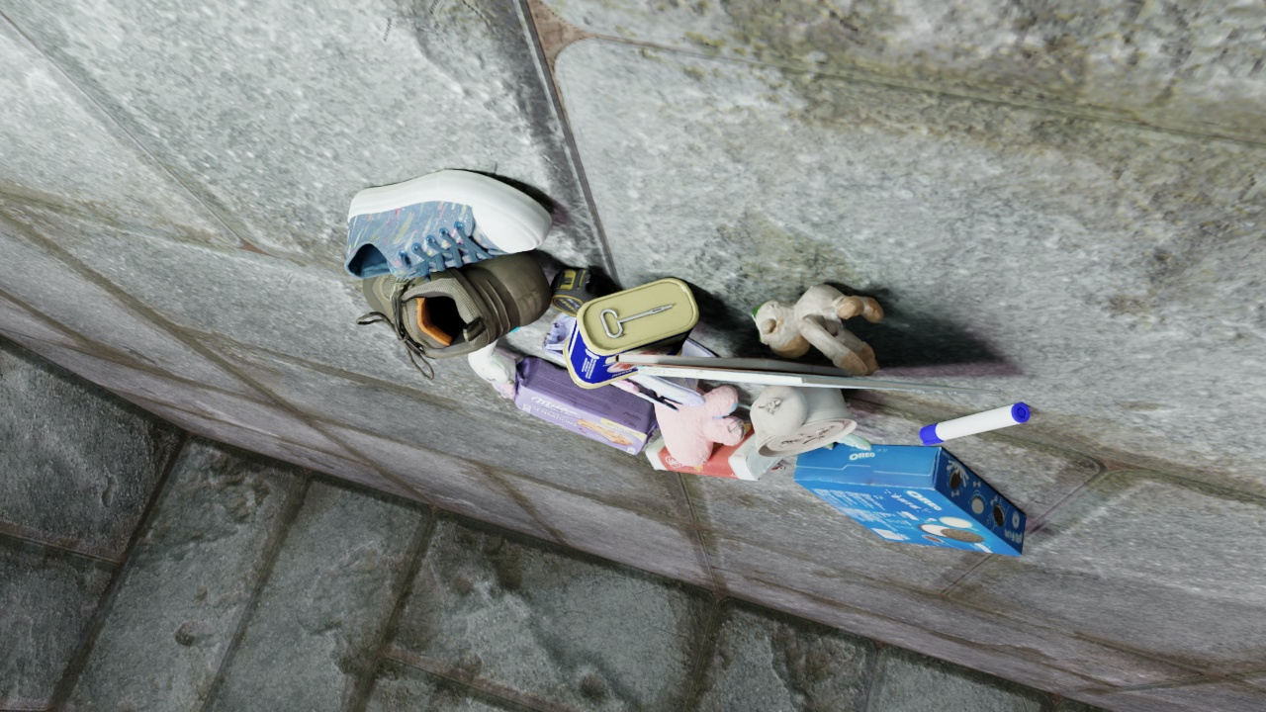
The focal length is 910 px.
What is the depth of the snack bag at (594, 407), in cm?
119.0
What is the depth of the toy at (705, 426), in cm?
105.0
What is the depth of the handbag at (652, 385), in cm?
97.0
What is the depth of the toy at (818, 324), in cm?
73.0
